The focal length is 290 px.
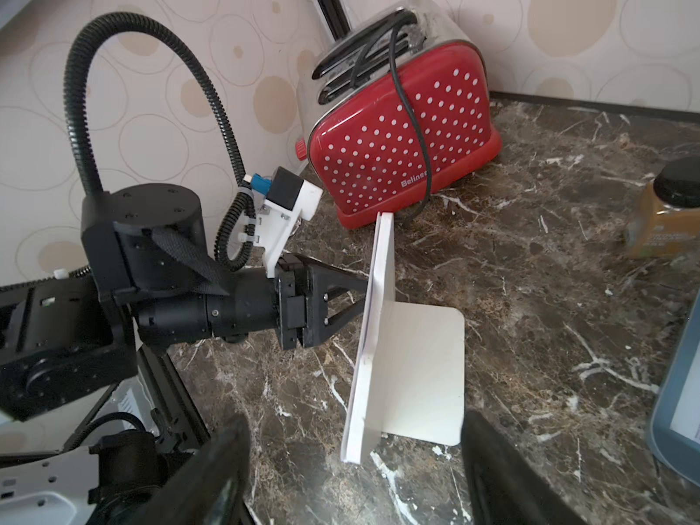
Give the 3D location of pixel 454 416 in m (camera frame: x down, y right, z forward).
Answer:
(0.161, 0.118, 0.330)

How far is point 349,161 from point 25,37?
0.43m

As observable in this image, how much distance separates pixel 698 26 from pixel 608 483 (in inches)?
18.67

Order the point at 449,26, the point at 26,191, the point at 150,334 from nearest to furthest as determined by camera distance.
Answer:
1. the point at 150,334
2. the point at 449,26
3. the point at 26,191

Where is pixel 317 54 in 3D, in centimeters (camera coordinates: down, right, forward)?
(-43.5, -7.2, 65.4)

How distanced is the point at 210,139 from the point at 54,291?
0.43m

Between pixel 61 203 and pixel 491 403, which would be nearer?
pixel 491 403

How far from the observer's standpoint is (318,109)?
1.240 feet

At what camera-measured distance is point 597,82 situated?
1.408 feet

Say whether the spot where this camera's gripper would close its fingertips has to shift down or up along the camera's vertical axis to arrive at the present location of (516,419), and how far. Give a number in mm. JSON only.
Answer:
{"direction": "down", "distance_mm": 105}

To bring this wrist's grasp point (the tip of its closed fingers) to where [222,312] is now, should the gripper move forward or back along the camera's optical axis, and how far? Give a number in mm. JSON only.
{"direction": "forward", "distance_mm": 155}

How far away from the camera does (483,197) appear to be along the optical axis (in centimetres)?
43.7

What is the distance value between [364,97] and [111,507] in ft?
1.67

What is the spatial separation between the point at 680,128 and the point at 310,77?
0.48 m

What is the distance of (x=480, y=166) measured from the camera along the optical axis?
0.45 m

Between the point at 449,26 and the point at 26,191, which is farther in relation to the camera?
the point at 26,191

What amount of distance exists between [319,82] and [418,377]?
1.256ft

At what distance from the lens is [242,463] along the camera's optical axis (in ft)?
0.30

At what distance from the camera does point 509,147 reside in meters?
0.45

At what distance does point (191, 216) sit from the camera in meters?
0.20

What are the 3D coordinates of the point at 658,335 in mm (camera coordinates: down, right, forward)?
(68, 310, 289)

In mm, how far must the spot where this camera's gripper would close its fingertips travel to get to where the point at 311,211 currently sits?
206

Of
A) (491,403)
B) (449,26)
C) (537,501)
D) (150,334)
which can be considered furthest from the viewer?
(449,26)

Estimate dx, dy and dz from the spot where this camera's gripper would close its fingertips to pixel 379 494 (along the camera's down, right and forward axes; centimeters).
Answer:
(19.6, 3.2, 24.0)

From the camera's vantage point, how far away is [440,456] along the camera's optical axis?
1.067 ft

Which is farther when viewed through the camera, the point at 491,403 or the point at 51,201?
the point at 51,201

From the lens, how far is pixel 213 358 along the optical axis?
535 millimetres
